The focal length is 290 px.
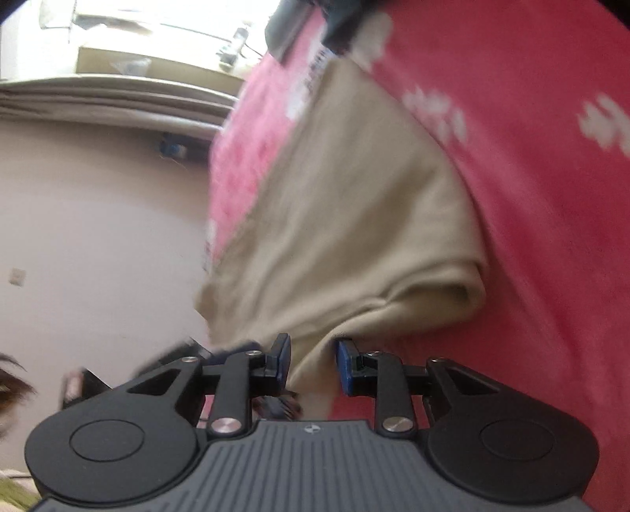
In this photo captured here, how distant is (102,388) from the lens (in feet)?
0.650

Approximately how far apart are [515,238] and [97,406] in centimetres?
16.1

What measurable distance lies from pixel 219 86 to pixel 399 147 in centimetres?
207.2

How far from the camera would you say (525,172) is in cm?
10.5

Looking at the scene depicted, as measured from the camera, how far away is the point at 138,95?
1.318 m

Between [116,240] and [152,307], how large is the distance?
42.6cm

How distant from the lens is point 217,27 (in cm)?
182.7

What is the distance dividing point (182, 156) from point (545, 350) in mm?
1931

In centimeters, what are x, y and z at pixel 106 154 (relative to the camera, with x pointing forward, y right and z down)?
(140.4, -130.9, -72.4)

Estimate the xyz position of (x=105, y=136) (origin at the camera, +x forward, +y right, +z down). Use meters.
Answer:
(1.430, -1.383, -0.881)

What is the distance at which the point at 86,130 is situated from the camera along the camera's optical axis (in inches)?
53.46

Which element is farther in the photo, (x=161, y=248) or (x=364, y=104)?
(x=161, y=248)

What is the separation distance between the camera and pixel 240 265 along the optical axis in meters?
0.387

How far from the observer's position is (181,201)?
1.600 m

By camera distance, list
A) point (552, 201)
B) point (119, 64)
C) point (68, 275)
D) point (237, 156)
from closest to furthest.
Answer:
point (552, 201), point (237, 156), point (68, 275), point (119, 64)

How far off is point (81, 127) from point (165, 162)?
2.420ft

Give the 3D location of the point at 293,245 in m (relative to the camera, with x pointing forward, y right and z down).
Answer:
(0.247, -0.017, -0.020)

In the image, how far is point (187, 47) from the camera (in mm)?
1673

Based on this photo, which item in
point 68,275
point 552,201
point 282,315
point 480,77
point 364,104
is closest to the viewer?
point 552,201

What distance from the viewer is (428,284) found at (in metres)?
0.127

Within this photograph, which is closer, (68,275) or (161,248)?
(68,275)

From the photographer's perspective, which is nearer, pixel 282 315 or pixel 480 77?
pixel 480 77

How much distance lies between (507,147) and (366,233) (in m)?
0.097
